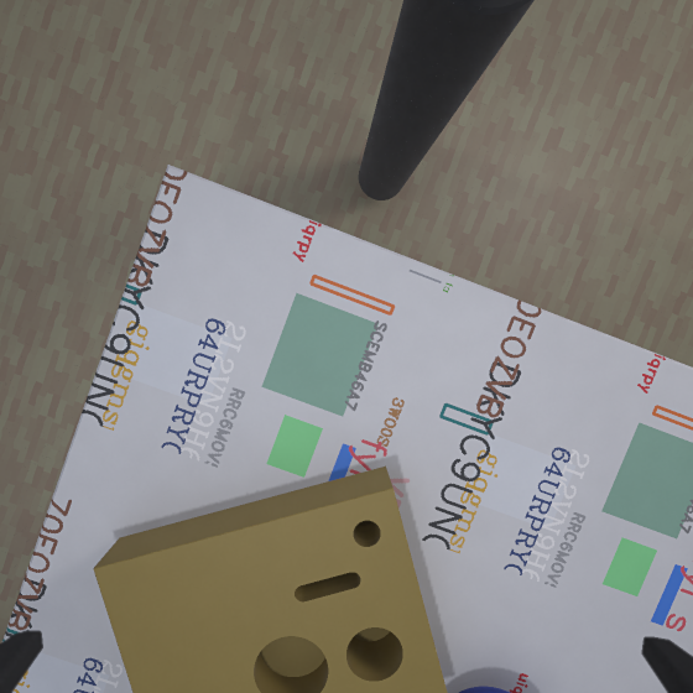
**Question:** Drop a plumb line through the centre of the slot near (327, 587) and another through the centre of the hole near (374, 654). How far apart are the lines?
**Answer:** 5.6cm

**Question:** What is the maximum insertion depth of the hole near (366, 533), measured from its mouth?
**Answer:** 3.5cm

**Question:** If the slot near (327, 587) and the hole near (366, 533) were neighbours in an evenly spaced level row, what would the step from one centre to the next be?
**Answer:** 4.4cm

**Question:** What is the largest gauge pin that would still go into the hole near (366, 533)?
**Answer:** 1.8cm

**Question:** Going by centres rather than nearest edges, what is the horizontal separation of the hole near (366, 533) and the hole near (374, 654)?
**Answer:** 8.3cm

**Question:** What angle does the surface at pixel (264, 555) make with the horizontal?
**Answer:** 0°

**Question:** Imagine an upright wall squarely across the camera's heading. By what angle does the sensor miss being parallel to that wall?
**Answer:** 85°

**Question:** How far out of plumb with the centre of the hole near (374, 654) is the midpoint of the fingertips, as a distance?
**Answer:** 17.8cm

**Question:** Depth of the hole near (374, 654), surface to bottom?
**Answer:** 4.5cm

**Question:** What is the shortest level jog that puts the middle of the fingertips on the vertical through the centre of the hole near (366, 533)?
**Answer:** 9.6cm

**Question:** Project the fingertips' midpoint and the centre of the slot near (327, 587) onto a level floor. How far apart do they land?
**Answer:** 12.9cm

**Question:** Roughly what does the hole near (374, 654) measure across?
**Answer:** 3.8cm

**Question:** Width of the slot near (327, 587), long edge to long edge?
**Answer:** 1.1cm

